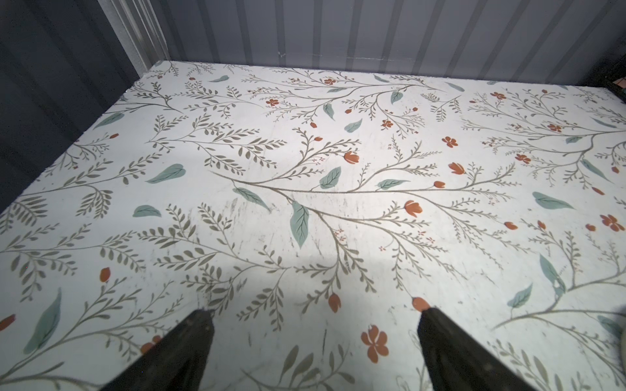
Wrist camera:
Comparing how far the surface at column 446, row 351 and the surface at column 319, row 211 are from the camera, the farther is the surface at column 319, row 211.
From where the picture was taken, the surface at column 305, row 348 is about 5 in away.
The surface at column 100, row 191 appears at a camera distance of 7 in.
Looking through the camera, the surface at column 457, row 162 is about 9 in away.
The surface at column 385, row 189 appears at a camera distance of 8 in.
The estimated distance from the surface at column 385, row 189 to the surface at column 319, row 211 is 3 in.
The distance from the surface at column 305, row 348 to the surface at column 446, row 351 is 3 in.
